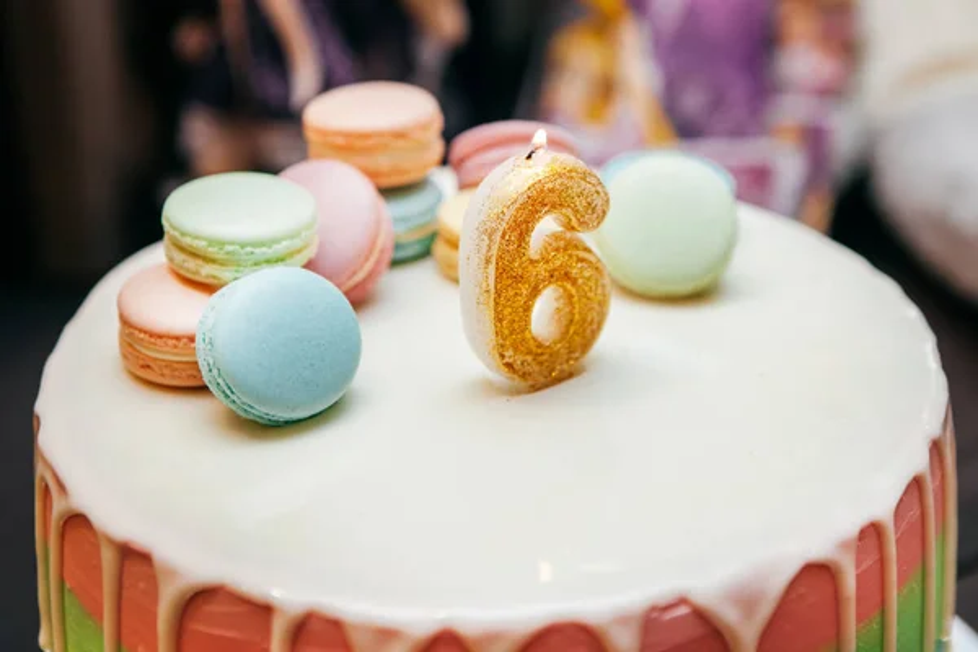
Q1. the macaron shell at [279, 346] how wide
Options: 4 centimetres | 7 centimetres
A1. 4 centimetres

Q2. So how long's the orange macaron at [377, 131], in cm? A rough figure will do.
A2. 4 centimetres.

Q3. how long is the green macaron at [238, 227] actually, not in the image
Options: 2 centimetres | 4 centimetres
A3. 4 centimetres

Q4. Confirm or deny: the number 6 candle at [533, 266] is wider than 2 centimetres.
Options: Yes | No
A4. Yes

Q5. how long is the pink macaron at [348, 225] actually, not in the image
Options: 3 centimetres | 4 centimetres | 2 centimetres
A5. 4 centimetres

